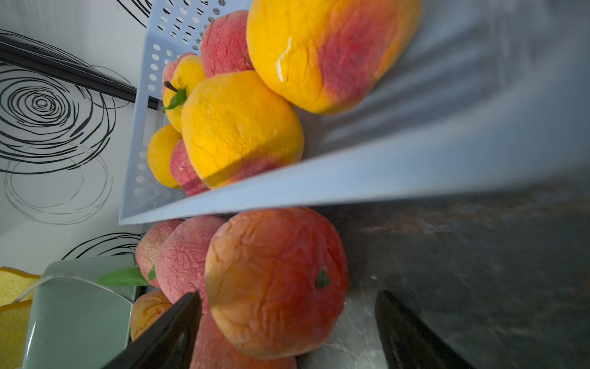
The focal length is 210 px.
> How distant is the orange peach at (x=274, y=271) from the gripper fingertips?
About 1.2 in
